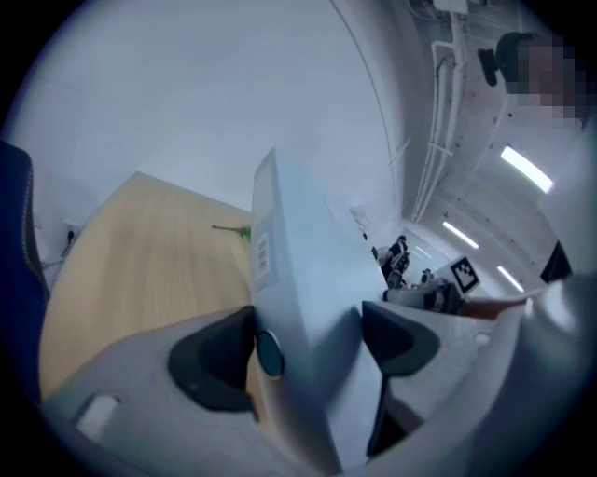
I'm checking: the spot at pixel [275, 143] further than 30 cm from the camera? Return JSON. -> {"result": true}
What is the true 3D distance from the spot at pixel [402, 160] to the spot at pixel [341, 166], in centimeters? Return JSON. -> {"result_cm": 165.5}
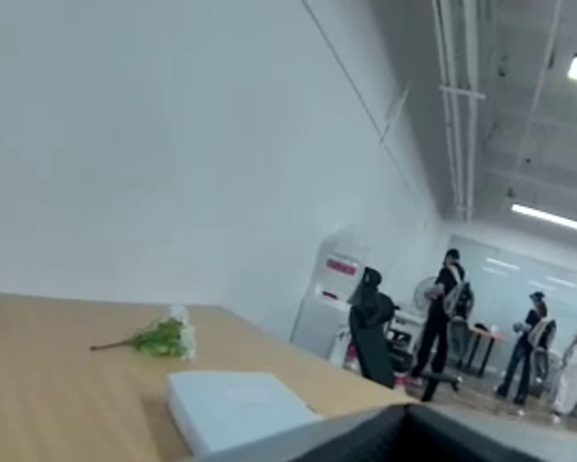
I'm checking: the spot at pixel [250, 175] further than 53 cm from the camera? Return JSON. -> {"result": true}
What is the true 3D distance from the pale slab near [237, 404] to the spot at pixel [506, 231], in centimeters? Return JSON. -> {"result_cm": 514.8}
